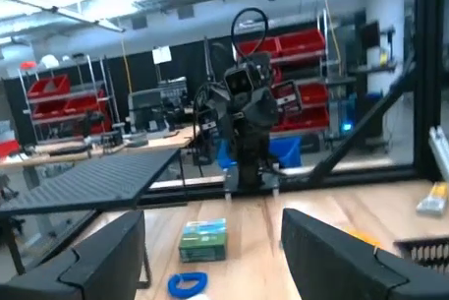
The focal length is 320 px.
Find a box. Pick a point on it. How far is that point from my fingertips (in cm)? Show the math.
Where the fingertips would meet: at (215, 226), depth ≈ 11.0 cm
Box: at (204, 236), depth ≈ 51.5 cm
Ahead = object depth - fingertip depth = 51.5 - 11.0 = 40.5 cm
Right of the fingertips ≈ 2.0 cm
Down from the fingertips ≈ 8.8 cm
Total distance = sqrt(ahead^2 + right^2 + down^2) = sqrt(40.5^2 + 2.0^2 + 8.8^2) = 41.5 cm
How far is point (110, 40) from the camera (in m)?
4.302
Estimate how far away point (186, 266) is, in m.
0.494
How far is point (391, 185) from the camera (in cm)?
65.8
